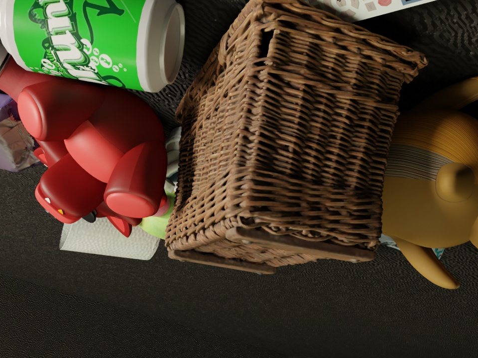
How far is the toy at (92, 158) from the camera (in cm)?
47.7
